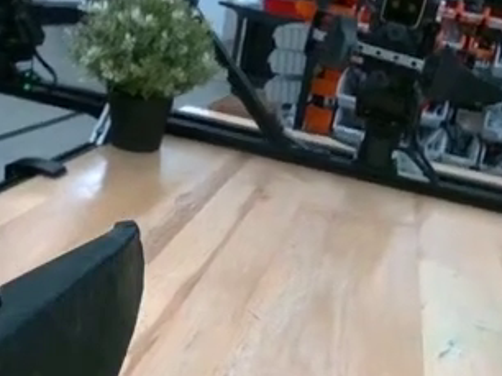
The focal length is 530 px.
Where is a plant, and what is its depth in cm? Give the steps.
Location: (141, 36)
Opposite edges: (105, 83), (189, 5)
Size in pixels = √((189 − 105)² + (83 − 5)²) = 115 px
Actual size ≈ 13.9 cm
Depth = focal length × actual size ÷ size in pixels = 530 × 13.9 ÷ 115 = 64.1 cm
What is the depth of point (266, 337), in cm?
39.0
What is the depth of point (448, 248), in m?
0.593
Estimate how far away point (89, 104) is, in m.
0.846
